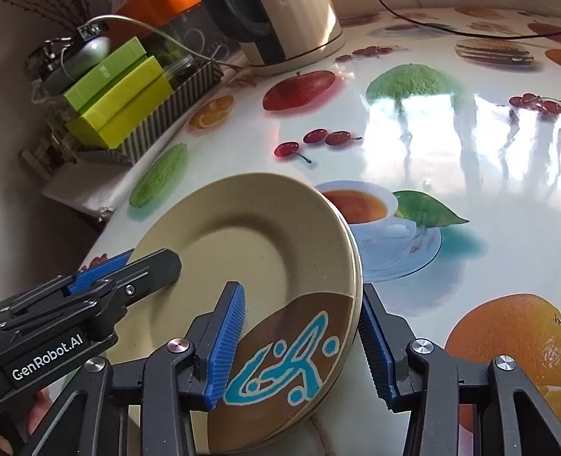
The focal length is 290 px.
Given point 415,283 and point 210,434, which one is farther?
point 415,283

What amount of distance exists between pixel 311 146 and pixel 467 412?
0.650 feet

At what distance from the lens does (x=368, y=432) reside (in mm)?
93

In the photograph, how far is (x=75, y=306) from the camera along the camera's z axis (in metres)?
0.087

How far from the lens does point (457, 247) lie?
0.402 ft

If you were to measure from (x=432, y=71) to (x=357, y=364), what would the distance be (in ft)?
0.835

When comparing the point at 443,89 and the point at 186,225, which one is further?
the point at 443,89

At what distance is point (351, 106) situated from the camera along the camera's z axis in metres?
0.226

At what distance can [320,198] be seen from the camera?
0.129m

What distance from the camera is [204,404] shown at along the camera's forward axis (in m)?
0.066

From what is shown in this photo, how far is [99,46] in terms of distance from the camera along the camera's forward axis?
0.341 meters

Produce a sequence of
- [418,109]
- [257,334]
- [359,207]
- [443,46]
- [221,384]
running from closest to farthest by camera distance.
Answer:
1. [221,384]
2. [257,334]
3. [359,207]
4. [418,109]
5. [443,46]

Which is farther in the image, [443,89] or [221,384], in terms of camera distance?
[443,89]

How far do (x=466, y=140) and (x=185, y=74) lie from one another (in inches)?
17.37

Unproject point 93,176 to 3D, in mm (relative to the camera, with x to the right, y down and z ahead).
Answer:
(-341, -87, 441)

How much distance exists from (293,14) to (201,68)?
194mm

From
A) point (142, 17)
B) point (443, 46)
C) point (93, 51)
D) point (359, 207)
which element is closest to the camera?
point (359, 207)

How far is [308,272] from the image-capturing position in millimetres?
117

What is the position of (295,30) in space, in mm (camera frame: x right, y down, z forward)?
(14, -234, 288)

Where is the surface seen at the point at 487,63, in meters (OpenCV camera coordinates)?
(0.198, -0.157, 0.193)

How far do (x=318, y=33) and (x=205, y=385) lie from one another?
0.366 meters

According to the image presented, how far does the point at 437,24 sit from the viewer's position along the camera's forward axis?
0.283 meters

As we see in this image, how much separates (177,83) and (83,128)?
17.8cm
